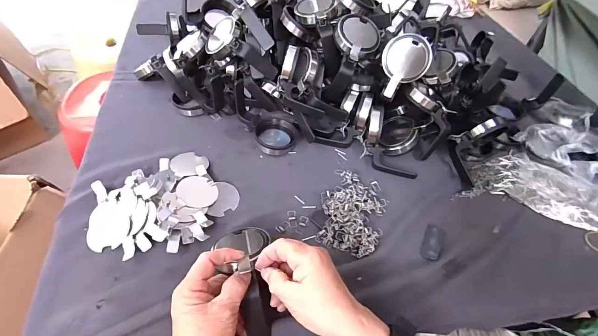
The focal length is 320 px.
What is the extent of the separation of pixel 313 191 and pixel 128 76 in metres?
0.44

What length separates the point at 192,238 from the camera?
0.40 m

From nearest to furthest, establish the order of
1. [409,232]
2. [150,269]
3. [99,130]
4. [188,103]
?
1. [150,269]
2. [409,232]
3. [99,130]
4. [188,103]

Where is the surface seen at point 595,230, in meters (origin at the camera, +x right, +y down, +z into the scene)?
(0.433, 0.091, 0.458)

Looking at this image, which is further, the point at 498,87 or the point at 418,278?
the point at 498,87

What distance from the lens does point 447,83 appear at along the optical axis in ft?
1.70

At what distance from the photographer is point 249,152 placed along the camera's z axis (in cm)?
51.3

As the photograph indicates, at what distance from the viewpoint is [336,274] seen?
0.31m

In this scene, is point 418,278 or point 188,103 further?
point 188,103

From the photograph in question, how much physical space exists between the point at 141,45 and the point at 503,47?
91.7cm

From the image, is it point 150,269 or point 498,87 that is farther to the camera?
point 498,87

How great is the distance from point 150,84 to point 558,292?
755mm

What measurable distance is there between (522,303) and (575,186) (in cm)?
21.3

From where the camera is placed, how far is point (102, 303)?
1.144 ft

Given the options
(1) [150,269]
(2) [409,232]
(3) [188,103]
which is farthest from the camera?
(3) [188,103]

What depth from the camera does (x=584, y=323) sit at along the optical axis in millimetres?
665

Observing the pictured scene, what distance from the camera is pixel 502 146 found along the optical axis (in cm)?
56.0

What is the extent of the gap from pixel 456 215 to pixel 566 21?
619 mm

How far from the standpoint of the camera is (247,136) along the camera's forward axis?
53.1 centimetres

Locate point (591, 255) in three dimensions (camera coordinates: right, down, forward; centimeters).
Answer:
(41.7, 12.5, 44.7)

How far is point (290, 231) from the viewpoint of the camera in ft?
1.42

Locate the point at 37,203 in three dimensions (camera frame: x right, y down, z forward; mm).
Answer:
(-476, 65, 575)

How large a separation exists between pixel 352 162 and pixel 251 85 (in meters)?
0.21
